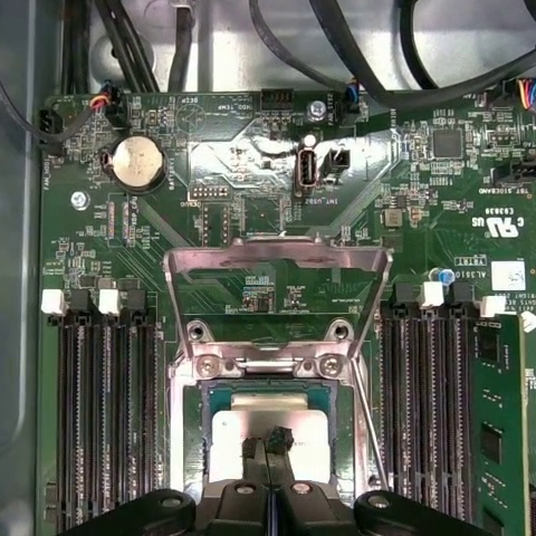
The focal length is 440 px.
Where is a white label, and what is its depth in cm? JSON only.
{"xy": [506, 273], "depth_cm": 17.5}
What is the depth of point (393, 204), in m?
0.178
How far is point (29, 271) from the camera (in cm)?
17.3
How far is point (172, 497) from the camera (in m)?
0.101
